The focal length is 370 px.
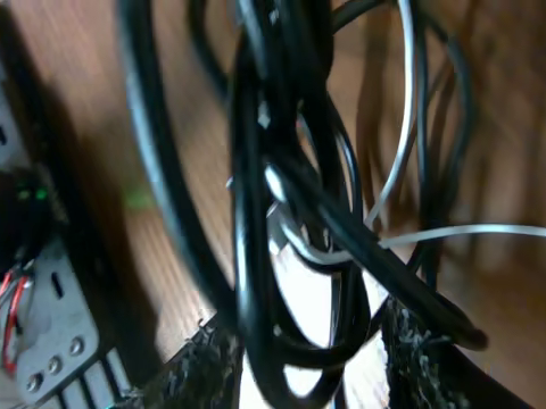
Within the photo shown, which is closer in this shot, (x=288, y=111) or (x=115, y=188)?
(x=288, y=111)

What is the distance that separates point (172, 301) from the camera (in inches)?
8.17

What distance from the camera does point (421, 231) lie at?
5.80 inches

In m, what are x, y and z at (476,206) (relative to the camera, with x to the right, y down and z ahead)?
(0.080, 0.001, 0.139)

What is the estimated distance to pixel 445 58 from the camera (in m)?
0.149

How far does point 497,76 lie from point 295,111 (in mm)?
103

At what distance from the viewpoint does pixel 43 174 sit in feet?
0.761

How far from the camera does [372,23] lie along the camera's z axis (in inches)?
6.54

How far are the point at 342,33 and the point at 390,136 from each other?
2.24 inches

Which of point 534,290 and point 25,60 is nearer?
point 534,290

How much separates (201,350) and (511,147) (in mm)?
132

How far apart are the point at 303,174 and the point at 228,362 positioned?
0.045m

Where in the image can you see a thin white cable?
(511, 230)

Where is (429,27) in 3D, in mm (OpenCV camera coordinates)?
(68, -77, 153)

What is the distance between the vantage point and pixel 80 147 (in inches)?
10.18

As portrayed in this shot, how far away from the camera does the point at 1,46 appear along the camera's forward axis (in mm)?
292

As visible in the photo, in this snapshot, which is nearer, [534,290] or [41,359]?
[534,290]

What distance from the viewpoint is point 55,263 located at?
0.210 meters
